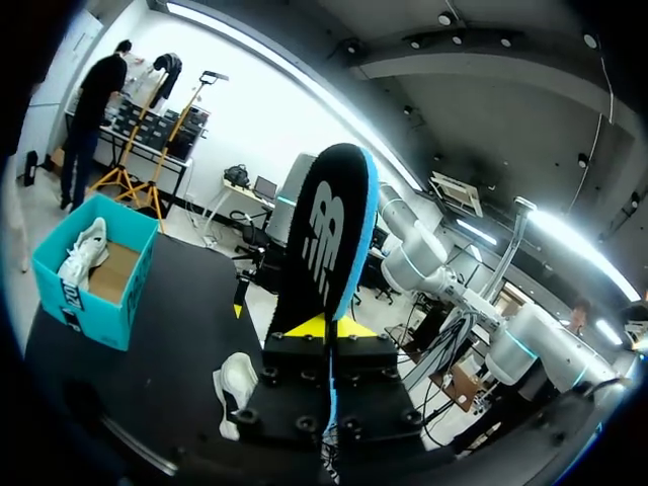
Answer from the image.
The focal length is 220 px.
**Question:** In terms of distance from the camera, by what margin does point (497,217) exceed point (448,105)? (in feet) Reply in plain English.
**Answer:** The difference in camera distance, point (497,217) minus point (448,105), is 5.3 ft.

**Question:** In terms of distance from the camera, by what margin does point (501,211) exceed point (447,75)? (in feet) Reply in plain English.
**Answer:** The difference in camera distance, point (501,211) minus point (447,75), is 7.0 ft.

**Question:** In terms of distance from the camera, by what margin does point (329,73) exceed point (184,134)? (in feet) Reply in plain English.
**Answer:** The difference in camera distance, point (329,73) minus point (184,134), is 2.2 ft.

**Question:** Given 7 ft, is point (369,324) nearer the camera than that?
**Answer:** Nope

